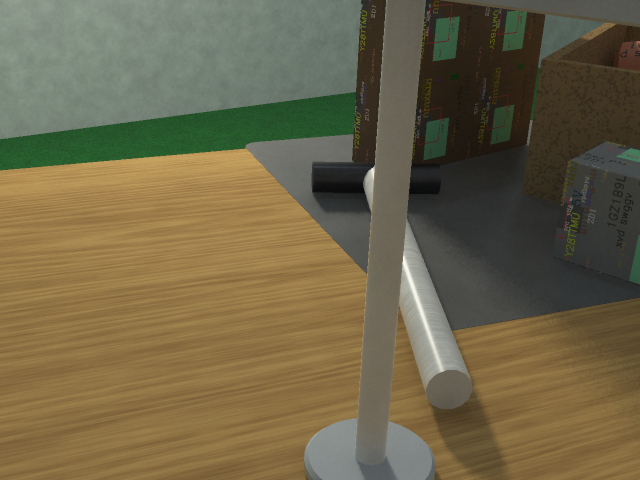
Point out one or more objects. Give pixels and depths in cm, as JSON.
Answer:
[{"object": "hammer", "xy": [416, 285], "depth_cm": 52.4}]

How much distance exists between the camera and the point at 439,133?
0.796 metres

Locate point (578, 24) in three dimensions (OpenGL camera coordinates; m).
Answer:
(1.431, 1.193, -4.674)

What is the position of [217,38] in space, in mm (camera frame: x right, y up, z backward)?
(-421, 828, -3469)

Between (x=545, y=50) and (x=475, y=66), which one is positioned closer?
(x=475, y=66)

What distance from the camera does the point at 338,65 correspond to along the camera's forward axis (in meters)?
3.861

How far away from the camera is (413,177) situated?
28.51 inches

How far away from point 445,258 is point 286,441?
24.5 centimetres

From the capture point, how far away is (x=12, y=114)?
3.114 meters

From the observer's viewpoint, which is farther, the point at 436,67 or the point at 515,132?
the point at 515,132

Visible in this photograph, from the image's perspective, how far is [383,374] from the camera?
14.70 inches

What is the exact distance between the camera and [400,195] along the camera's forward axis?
33.9 cm

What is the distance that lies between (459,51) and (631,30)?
0.272 metres

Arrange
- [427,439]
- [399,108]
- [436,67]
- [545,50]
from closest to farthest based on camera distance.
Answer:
[399,108] < [427,439] < [436,67] < [545,50]

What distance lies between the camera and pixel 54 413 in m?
0.433

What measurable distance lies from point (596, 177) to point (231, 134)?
2775 millimetres

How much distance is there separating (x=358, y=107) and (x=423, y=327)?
35.6cm

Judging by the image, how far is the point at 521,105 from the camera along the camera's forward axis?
0.858m
